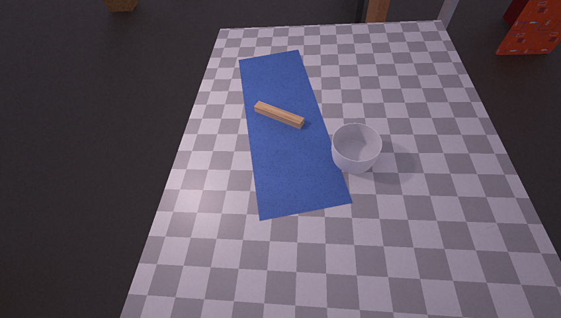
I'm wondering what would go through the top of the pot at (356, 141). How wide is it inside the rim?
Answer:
0.11m
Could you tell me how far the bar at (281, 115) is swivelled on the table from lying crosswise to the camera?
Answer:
31 degrees
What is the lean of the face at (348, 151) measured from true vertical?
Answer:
90 degrees
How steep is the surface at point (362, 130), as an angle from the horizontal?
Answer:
88 degrees
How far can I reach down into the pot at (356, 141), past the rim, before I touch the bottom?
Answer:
0.06m
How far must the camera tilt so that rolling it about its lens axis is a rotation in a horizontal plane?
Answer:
34 degrees
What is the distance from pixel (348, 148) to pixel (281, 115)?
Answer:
0.20m
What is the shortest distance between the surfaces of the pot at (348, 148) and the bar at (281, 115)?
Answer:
0.10m
